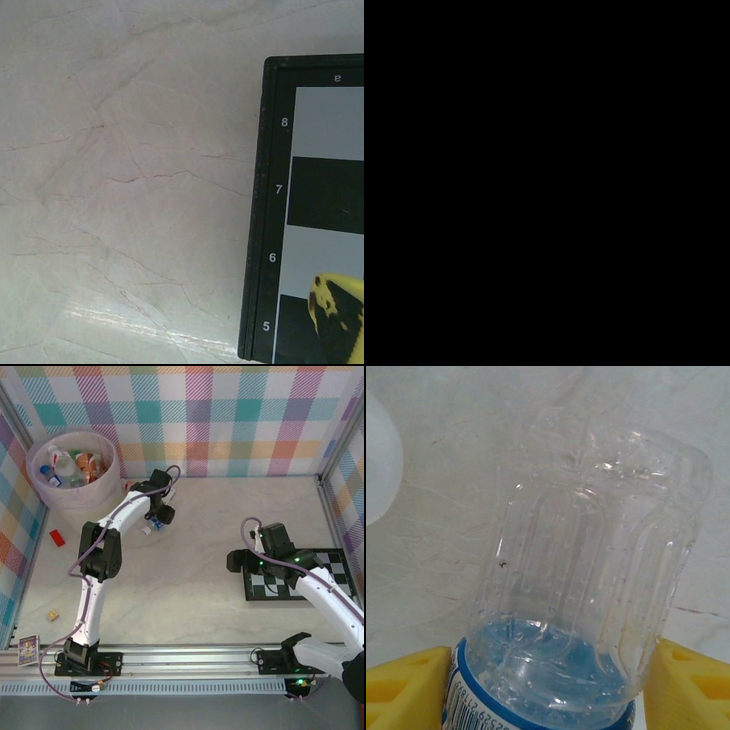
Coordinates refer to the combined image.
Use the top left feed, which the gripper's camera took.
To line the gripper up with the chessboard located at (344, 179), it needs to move 11 centimeters right.
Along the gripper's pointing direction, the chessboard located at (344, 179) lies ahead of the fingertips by 8 centimeters.
